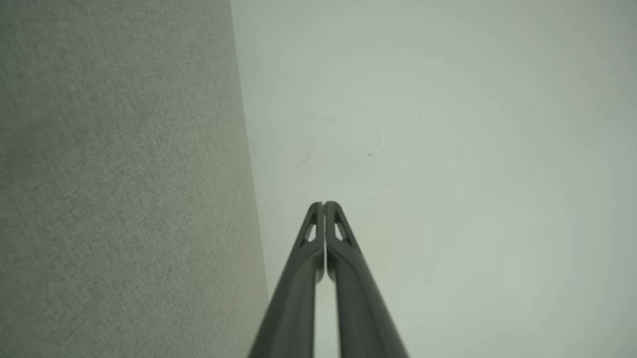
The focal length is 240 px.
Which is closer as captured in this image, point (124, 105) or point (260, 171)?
point (124, 105)

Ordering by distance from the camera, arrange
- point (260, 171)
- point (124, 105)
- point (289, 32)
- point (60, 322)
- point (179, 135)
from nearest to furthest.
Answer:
point (60, 322) → point (124, 105) → point (179, 135) → point (289, 32) → point (260, 171)

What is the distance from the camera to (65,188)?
0.108 m

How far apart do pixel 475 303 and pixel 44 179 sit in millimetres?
984

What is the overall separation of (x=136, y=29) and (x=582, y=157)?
850 millimetres

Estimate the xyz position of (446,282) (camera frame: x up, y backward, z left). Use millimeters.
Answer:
(-340, -734, -398)

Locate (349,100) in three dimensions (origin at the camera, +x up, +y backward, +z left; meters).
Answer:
(0.153, -0.523, -0.072)

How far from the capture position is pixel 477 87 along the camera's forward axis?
504mm

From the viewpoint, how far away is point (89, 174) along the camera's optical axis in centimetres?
12.0

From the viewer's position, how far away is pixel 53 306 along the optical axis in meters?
0.104

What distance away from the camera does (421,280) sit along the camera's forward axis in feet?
2.437

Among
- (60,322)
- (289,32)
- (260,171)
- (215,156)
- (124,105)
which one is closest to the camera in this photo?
(60,322)

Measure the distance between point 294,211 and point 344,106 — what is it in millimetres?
303

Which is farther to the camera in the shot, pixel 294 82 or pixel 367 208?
pixel 367 208

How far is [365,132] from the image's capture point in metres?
0.553

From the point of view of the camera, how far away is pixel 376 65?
0.492 metres

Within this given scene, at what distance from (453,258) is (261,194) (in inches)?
22.79

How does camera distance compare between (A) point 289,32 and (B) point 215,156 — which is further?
(A) point 289,32

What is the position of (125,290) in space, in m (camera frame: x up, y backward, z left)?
(-0.073, -0.144, 0.116)

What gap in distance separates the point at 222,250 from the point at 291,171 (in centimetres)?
34.1

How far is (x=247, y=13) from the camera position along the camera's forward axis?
17.95 inches

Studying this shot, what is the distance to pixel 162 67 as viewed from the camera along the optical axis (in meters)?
0.172

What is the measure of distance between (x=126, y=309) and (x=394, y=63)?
536mm
